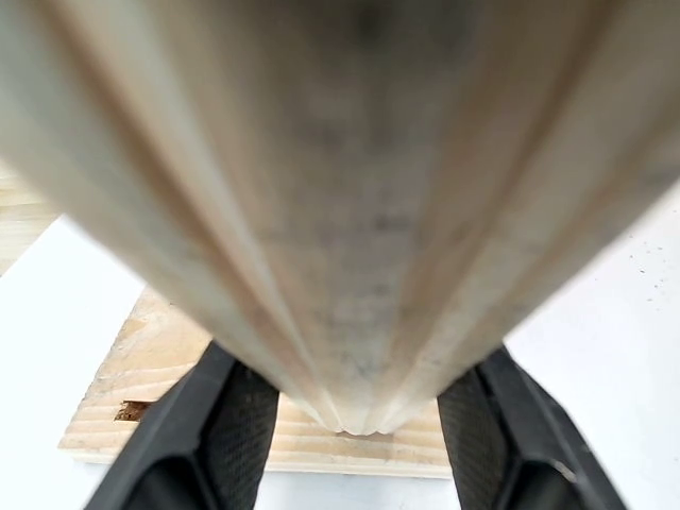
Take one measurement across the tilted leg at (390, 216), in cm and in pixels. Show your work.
Physical size ≈ 7.0 cm
Endpoints: (72, 216), (638, 216)
Apparent size = 638 - 72 = 566 px
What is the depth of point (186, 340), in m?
0.173
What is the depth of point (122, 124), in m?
0.033
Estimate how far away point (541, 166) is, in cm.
3.4
